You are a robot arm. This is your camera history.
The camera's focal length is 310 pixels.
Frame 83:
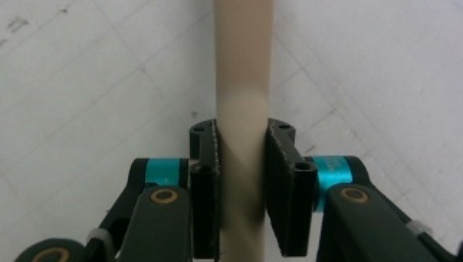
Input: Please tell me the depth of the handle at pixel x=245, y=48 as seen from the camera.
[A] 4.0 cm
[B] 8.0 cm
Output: B
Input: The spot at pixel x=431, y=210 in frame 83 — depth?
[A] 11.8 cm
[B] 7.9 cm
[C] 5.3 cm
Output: A
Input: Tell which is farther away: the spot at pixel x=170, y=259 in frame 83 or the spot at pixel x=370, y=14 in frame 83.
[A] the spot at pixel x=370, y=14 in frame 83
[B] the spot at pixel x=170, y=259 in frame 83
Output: A
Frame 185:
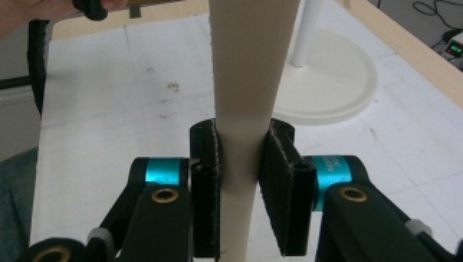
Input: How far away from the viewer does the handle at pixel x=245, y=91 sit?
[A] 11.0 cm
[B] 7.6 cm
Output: B
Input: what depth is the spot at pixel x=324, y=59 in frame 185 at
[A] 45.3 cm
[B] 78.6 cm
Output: A
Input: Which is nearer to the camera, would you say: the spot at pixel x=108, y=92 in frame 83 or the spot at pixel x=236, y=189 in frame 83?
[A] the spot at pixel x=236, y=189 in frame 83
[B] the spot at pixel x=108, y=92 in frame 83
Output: A
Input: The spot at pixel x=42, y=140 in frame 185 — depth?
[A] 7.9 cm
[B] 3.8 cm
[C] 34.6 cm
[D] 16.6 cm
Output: C
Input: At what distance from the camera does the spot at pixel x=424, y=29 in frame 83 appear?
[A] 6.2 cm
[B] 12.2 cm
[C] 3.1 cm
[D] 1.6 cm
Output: B
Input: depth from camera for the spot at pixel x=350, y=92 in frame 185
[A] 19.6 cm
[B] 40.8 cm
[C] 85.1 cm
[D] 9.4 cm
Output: B
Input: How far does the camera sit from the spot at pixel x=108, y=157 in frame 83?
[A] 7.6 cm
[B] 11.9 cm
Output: B
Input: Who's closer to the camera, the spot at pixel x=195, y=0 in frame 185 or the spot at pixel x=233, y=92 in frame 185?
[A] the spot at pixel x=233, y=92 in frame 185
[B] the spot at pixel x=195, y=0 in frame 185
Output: A
